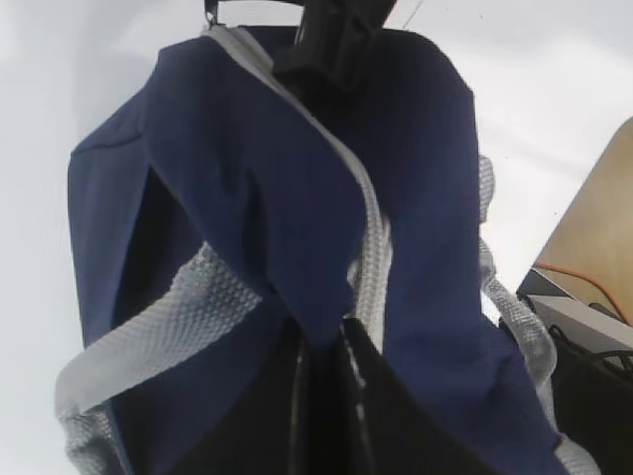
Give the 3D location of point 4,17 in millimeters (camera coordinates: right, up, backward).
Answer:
(-210, 148, -352)

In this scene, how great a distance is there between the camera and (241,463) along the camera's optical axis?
6.7 cm

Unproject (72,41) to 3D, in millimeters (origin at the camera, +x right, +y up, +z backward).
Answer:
(-165, 133, -356)

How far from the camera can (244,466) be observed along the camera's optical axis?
2.60 inches

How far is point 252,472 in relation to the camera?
0.213 ft

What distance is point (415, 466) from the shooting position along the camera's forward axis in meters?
0.066

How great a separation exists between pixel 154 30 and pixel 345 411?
0.345 m

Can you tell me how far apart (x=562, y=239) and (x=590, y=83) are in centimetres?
89.4

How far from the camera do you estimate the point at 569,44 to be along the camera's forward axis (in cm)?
39.9

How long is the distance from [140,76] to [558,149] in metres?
0.305

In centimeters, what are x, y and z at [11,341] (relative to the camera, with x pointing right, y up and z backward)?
(-20.0, -6.8, -35.2)

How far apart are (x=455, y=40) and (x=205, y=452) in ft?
1.255

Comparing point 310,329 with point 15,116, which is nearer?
point 310,329

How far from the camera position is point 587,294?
47.72 inches

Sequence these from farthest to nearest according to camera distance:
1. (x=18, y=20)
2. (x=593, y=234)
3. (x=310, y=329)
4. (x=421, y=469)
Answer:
1. (x=593, y=234)
2. (x=18, y=20)
3. (x=310, y=329)
4. (x=421, y=469)

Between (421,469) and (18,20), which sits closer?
(421,469)

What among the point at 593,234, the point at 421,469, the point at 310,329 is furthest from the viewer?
the point at 593,234

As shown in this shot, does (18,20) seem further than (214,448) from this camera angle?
Yes

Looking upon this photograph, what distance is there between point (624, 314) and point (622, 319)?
15 millimetres

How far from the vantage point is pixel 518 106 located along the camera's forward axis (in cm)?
39.3

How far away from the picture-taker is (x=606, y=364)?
754mm

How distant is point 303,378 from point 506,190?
33.3 centimetres

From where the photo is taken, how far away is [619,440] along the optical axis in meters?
0.658
